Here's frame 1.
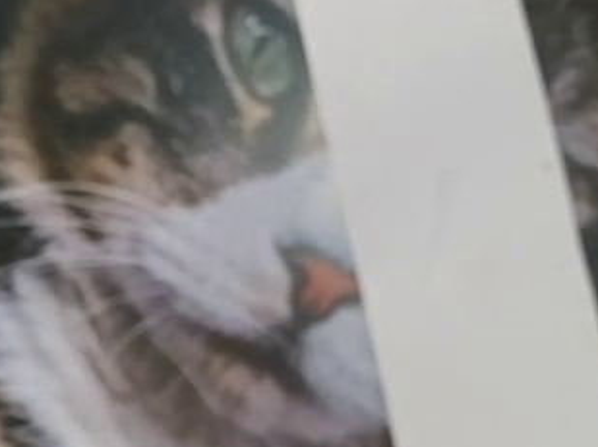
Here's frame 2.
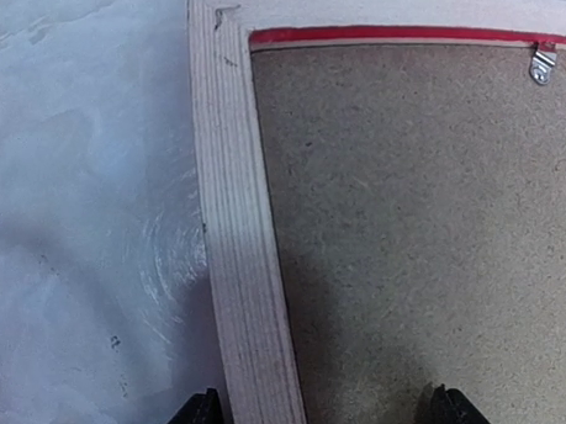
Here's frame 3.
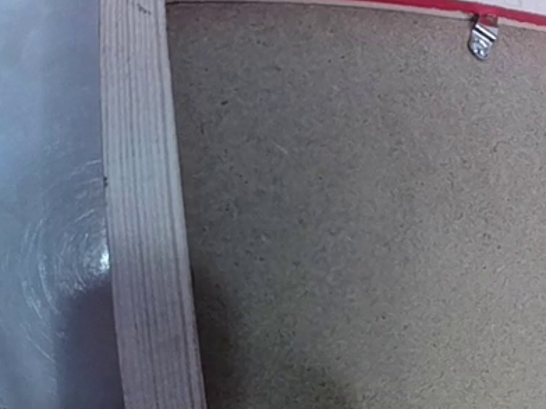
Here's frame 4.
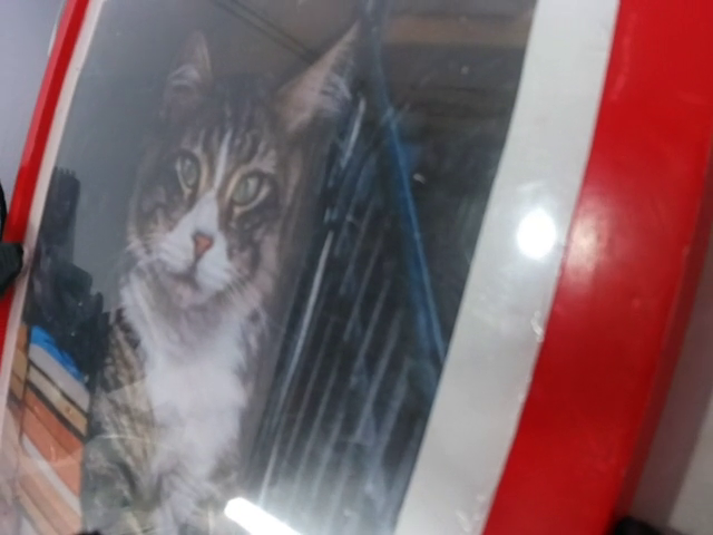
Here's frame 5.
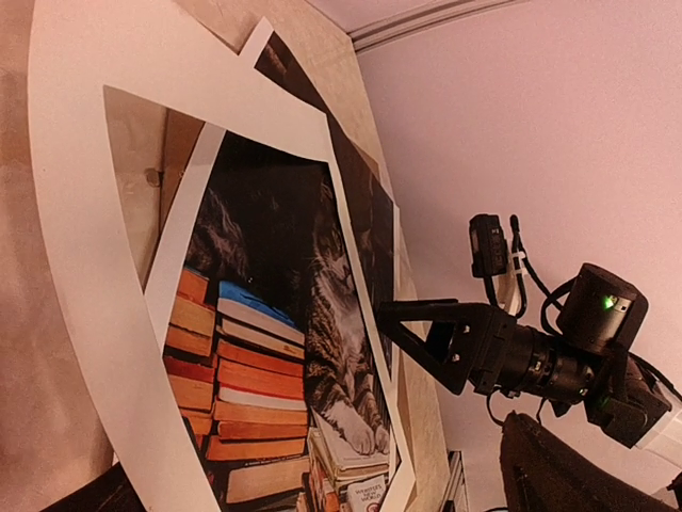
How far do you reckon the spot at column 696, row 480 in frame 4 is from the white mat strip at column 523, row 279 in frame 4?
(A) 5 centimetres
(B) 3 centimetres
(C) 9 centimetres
A
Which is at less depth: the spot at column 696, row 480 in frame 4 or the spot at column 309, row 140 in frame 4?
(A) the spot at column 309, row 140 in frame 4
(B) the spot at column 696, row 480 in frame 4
B
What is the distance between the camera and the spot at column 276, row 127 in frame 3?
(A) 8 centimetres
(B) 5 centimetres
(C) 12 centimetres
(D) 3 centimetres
C
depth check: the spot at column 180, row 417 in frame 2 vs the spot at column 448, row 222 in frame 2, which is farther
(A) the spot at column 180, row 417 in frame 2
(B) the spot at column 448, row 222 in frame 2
B
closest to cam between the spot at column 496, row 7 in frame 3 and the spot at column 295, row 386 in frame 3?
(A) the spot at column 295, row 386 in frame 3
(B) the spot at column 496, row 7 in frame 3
A
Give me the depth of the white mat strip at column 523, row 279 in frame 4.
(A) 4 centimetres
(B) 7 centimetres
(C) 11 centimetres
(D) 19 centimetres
C
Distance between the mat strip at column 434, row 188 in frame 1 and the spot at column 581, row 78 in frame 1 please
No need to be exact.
2 centimetres
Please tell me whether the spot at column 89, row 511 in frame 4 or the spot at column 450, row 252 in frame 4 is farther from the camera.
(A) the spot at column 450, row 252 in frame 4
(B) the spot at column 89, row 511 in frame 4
B
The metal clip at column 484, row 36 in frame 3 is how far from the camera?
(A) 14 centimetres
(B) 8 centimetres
A
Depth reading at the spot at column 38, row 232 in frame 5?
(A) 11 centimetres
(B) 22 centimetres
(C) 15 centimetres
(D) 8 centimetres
A
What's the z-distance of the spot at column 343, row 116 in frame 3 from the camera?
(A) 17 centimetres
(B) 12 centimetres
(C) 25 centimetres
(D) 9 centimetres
B
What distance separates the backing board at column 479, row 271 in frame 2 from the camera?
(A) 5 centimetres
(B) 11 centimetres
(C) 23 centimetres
B
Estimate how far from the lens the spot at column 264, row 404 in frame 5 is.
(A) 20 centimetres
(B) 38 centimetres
A
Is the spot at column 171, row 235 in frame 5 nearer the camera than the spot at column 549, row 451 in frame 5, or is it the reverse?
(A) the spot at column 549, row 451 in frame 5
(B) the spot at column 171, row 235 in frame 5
A
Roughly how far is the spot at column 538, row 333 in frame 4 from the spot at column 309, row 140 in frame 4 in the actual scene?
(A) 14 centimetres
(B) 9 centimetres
B
